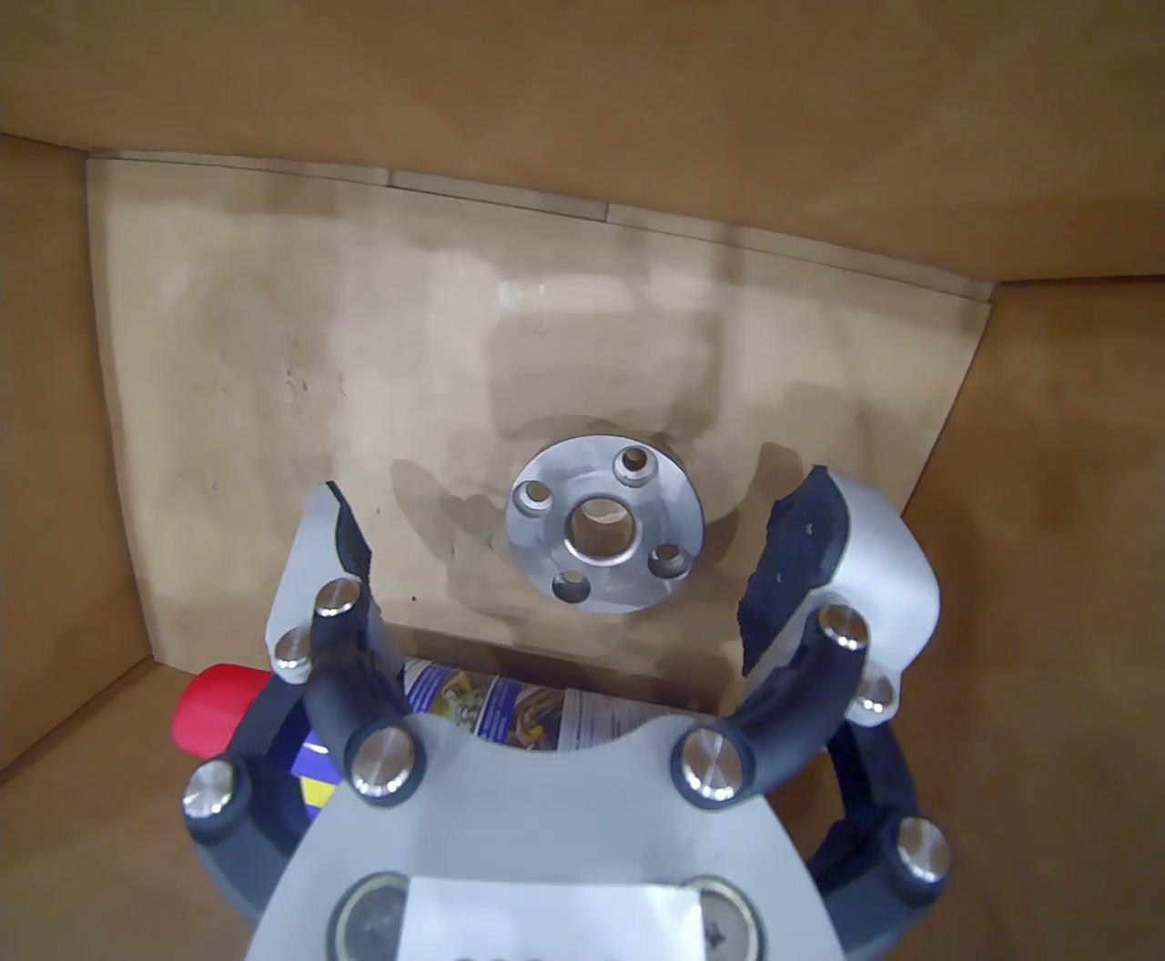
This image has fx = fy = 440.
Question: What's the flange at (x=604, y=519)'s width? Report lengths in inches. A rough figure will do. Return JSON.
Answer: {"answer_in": 2}

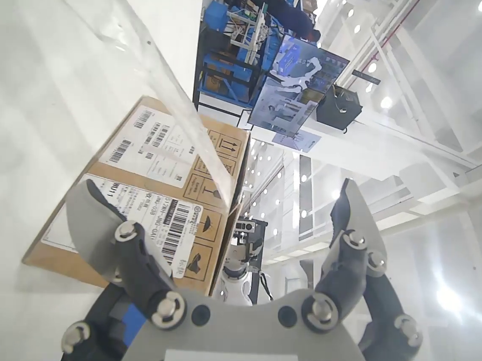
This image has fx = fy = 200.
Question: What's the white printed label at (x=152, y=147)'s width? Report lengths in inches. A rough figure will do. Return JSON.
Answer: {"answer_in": 4}

